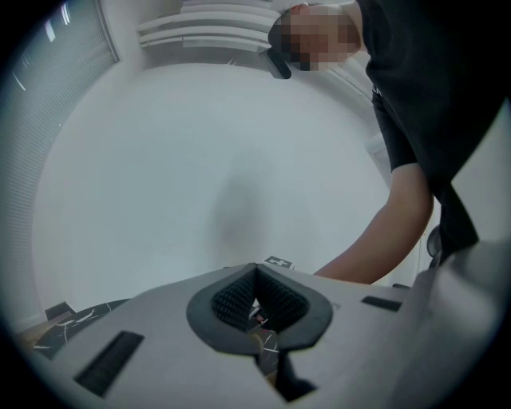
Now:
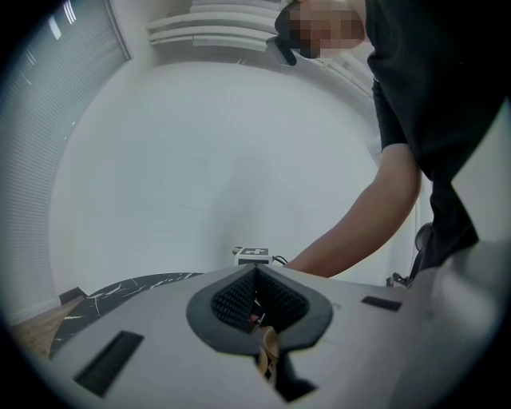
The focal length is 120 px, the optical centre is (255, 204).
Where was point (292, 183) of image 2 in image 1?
[289, 187]
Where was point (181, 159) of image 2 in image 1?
[161, 164]
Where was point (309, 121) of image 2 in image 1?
[304, 119]
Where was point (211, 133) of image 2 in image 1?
[196, 134]
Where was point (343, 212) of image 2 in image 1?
[346, 217]
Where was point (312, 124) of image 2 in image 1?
[307, 122]
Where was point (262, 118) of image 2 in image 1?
[252, 117]
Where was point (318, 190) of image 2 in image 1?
[319, 194]
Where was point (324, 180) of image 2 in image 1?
[324, 182]
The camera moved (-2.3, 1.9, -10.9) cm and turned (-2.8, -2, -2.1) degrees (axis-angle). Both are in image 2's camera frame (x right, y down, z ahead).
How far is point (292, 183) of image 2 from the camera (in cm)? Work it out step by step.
Match in image 1: (289, 187)
Lens distortion: small
Corrected for the turn = (289, 187) rotated by (2.8, 2, 2.1) degrees = (295, 182)
Parallax in x = 295 - 292 = 3 px, too small to triangulate
Depth by eye ~ 76.4 cm
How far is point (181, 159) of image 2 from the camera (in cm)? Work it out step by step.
Match in image 1: (161, 164)
Lens distortion: too large to triangulate
Depth by eye ~ 65.1 cm
